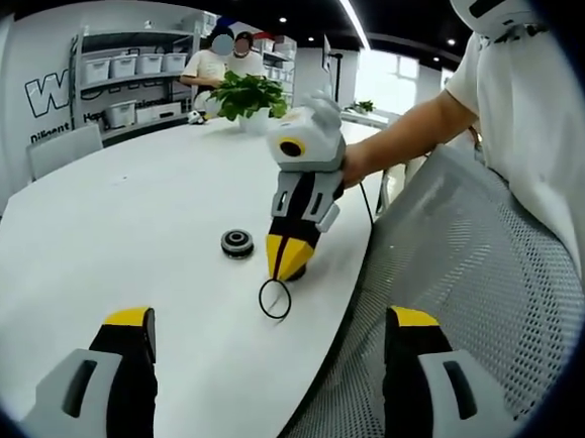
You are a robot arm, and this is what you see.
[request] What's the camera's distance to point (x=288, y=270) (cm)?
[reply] Looks like 21.5 cm.
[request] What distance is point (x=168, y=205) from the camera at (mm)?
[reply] It's 362 mm away.
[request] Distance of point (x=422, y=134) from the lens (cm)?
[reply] Somewhere near 28.5 cm.
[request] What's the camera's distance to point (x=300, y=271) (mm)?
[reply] It's roughly 250 mm from the lens.
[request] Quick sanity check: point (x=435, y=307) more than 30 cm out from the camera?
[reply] No.
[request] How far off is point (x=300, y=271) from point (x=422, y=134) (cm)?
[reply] That's roughly 28.9 cm.
